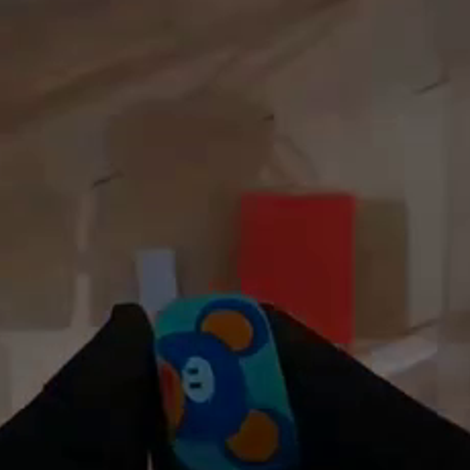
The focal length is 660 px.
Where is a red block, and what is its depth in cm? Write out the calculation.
Location: (295, 227)
Opposite edges: (238, 269), (352, 269)
Size in the image = 352 - 238 = 114 px
True size ~ 2.7 cm
Depth = focal length * true size / size in the image = 660 * 2.7 / 114 = 15.6 cm
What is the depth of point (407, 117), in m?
0.155
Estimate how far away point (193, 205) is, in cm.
16.0
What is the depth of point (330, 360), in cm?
8.3
